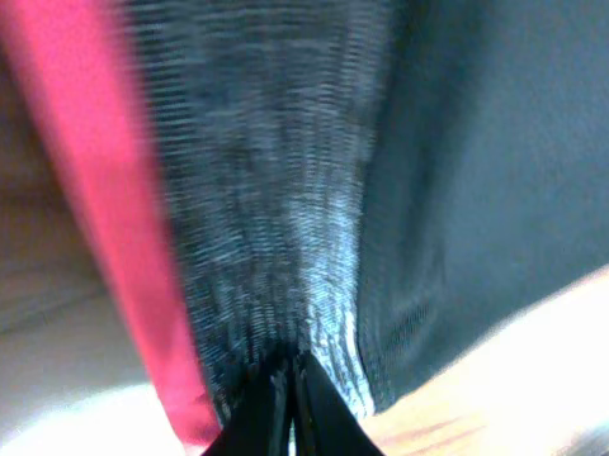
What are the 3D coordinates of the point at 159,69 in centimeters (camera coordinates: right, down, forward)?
(-2.3, -2.5, 6.3)

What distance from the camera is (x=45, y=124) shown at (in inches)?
2.23

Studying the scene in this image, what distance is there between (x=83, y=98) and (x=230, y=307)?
0.160ft

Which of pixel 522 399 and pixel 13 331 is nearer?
pixel 13 331

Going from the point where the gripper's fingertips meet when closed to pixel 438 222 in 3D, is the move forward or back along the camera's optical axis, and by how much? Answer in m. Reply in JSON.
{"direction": "forward", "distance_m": 0.021}

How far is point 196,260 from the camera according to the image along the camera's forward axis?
79mm

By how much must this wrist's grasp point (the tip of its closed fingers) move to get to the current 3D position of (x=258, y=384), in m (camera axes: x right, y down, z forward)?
(-0.004, -0.006, -0.021)

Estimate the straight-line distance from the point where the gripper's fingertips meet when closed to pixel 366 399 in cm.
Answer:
4.0

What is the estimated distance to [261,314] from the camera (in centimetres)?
9.2

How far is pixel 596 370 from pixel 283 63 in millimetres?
230

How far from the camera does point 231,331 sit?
8.9cm

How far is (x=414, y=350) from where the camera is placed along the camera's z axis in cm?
12.8

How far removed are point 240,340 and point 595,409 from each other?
247 mm

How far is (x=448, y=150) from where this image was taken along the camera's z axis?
106 millimetres

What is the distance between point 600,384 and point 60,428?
25.7 centimetres

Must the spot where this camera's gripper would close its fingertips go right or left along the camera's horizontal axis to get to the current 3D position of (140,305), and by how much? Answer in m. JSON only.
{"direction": "left", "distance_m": 0.026}

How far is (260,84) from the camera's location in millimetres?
73

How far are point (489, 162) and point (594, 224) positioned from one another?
0.233ft

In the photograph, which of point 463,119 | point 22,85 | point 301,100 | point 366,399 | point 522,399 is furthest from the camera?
point 522,399

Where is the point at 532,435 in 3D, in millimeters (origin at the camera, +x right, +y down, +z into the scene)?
(114, 104, 208)

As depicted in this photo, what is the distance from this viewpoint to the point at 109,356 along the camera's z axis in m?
0.076

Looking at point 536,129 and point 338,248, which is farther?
point 536,129

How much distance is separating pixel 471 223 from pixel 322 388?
7.3 cm

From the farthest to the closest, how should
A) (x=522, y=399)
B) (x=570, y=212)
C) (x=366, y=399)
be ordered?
(x=522, y=399) → (x=570, y=212) → (x=366, y=399)

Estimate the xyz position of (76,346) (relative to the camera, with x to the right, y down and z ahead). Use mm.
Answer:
(-41, 21, 72)

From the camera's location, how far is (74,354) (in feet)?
0.238

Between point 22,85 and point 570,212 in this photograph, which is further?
point 570,212
